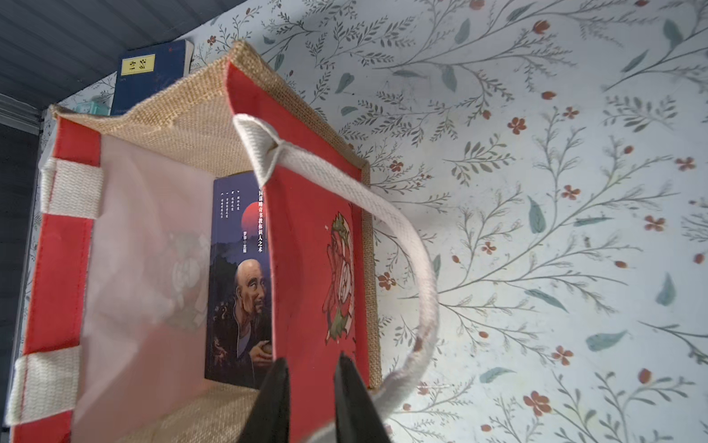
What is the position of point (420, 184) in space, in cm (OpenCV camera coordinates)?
(7.4, -4.2, 36.5)

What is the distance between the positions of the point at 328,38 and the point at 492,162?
0.276m

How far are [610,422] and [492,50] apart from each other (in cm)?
35.4

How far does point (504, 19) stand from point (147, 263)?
1.517 ft

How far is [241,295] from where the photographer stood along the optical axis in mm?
309

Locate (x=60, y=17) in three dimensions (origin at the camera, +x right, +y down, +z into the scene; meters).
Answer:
(-0.498, -0.322, 0.434)

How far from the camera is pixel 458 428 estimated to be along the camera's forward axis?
32.3 cm

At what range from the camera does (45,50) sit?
0.485 m

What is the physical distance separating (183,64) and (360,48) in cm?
31.8

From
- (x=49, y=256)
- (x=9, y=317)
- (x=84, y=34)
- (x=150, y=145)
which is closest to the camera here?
(x=49, y=256)

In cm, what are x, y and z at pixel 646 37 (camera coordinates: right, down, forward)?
(28.1, -16.8, 32.6)

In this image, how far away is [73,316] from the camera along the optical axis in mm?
217

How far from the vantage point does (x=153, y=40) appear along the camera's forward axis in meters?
0.516

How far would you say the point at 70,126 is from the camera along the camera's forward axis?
0.692ft

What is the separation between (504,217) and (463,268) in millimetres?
65

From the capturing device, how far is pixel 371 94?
0.397 meters

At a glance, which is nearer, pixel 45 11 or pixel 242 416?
pixel 242 416

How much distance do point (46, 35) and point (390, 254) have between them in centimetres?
69.0

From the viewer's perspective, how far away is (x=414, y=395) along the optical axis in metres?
0.337

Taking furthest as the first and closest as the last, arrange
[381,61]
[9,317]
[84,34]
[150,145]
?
[9,317] → [84,34] → [381,61] → [150,145]

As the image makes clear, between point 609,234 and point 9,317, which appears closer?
point 609,234

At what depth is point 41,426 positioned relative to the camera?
0.193 metres

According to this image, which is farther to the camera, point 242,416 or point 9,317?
point 9,317
